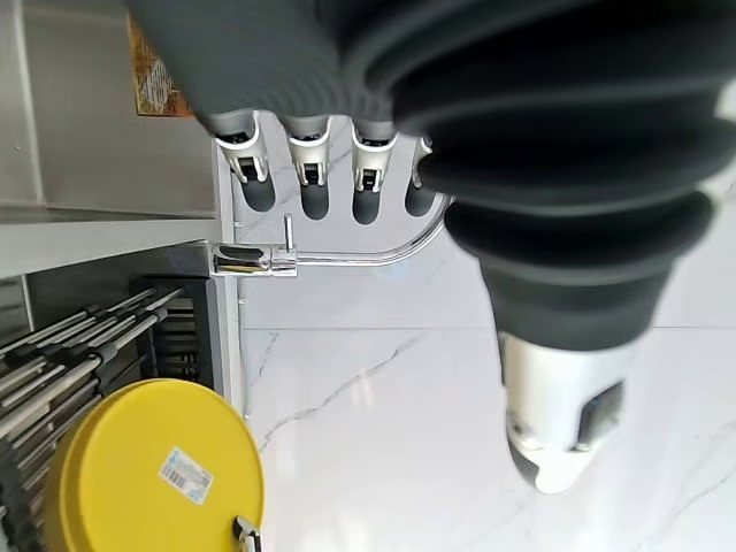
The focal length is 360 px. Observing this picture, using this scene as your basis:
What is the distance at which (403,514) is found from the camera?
2.271 ft

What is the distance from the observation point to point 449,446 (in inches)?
26.20

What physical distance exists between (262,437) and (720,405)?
839 millimetres

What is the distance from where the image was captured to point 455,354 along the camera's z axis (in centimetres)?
62.5

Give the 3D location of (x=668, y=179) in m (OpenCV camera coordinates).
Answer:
(0.037, -0.015, 0.045)

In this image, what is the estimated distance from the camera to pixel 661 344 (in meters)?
0.62

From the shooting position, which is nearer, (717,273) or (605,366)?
(605,366)

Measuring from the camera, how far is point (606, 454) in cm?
67.8

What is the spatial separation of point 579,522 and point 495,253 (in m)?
0.90

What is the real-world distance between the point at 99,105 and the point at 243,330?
0.33 m

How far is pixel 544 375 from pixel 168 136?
0.46m

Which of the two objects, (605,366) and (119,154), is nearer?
(605,366)

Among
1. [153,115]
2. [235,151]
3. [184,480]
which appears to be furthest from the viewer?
[153,115]

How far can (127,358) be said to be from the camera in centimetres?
38.3

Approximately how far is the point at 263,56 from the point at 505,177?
0.05 m

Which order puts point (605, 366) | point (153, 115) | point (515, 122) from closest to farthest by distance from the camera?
point (515, 122) → point (605, 366) → point (153, 115)

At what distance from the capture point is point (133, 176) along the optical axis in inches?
15.63

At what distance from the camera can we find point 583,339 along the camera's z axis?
0.07m

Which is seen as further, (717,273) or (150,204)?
(717,273)

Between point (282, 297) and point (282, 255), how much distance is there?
0.16 m

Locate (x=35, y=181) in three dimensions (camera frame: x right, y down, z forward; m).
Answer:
(-0.354, -0.122, 0.377)

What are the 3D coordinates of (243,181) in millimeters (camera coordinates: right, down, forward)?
(-60, -54, 167)

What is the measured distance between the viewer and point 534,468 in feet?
0.40
